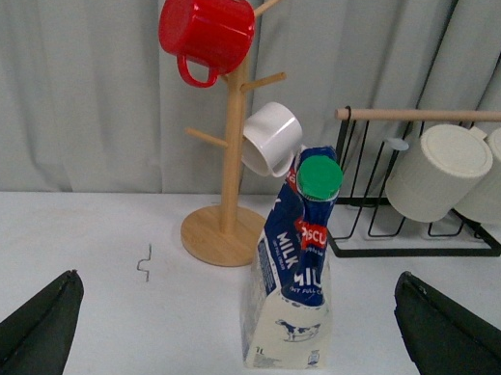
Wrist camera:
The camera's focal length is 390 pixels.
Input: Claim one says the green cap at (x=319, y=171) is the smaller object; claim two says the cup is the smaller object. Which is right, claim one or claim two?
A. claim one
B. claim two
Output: A.
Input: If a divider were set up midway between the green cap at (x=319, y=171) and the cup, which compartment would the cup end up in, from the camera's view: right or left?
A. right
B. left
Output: B.
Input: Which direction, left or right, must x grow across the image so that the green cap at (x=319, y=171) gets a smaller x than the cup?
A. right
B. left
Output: B.
